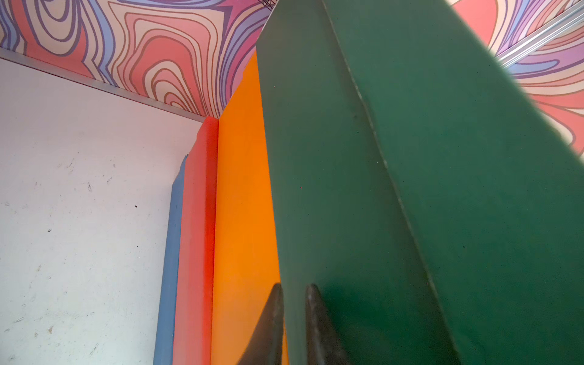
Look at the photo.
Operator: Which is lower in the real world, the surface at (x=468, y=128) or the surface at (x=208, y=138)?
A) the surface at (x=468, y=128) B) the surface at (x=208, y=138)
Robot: B) the surface at (x=208, y=138)
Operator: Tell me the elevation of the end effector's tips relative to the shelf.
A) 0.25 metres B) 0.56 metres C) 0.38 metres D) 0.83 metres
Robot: C) 0.38 metres
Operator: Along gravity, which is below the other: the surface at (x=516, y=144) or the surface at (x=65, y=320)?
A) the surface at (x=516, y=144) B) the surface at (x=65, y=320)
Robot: B) the surface at (x=65, y=320)
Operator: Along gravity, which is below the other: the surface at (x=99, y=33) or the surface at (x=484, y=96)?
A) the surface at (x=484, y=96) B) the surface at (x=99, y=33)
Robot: B) the surface at (x=99, y=33)
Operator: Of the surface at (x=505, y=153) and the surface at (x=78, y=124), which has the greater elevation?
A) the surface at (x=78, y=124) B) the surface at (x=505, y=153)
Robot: B) the surface at (x=505, y=153)
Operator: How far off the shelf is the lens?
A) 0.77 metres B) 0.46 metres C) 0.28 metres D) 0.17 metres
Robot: B) 0.46 metres
